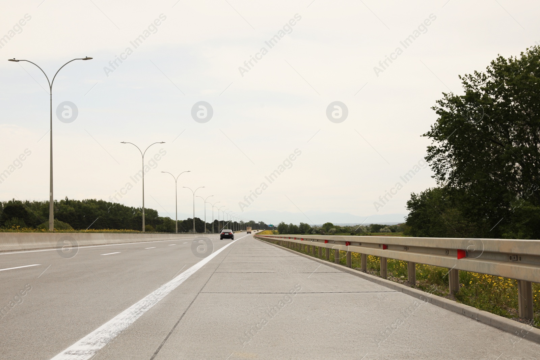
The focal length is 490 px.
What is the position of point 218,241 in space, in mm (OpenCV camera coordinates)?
(-5516, 6505, 52094)

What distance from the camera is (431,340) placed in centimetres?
501

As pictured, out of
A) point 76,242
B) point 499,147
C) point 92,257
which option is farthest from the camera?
point 499,147

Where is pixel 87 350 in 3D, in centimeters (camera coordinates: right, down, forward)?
(-168, 157, 453)

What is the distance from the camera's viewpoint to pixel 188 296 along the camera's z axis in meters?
7.90

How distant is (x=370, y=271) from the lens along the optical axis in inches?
477

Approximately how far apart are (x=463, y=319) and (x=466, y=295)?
124 cm

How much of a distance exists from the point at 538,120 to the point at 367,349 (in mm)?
33373

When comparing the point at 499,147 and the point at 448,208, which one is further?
the point at 448,208

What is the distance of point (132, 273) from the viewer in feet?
37.8

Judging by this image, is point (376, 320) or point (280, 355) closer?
point (280, 355)

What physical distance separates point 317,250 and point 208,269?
32.0 ft

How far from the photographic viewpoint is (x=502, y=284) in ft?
28.1

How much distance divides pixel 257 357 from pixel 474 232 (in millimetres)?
40318

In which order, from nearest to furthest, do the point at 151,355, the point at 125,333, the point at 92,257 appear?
the point at 151,355
the point at 125,333
the point at 92,257

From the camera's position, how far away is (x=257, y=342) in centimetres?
492

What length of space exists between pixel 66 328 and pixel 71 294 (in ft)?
8.62

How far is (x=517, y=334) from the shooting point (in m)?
5.12

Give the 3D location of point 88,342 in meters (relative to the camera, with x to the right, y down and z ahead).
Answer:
(-1.78, 1.60, 4.80)

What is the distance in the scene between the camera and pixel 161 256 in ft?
59.8

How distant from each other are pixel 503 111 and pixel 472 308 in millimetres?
32156

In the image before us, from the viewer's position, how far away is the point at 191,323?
5.79 metres

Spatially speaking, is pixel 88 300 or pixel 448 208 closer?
pixel 88 300
